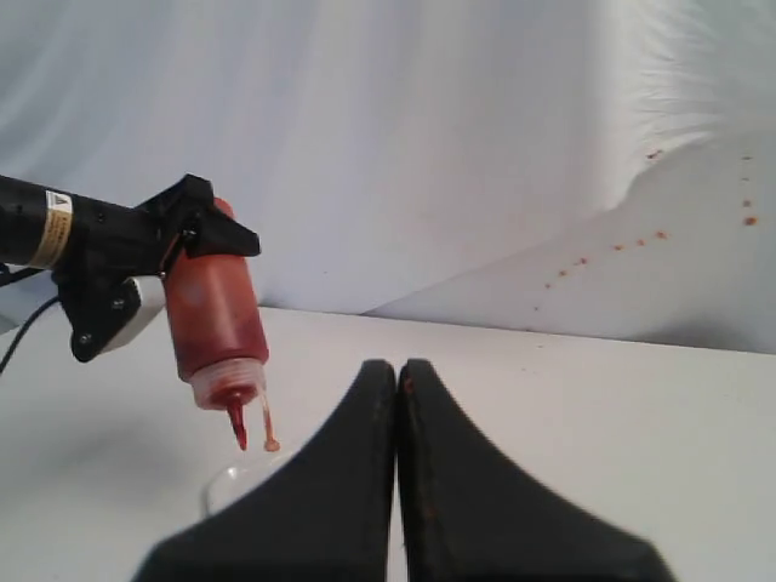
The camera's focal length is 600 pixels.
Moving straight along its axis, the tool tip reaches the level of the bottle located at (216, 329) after 30.8 cm.
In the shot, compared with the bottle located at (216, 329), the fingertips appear lower.
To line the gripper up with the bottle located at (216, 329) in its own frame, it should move 12.7 cm to the left and 12.8 cm down.
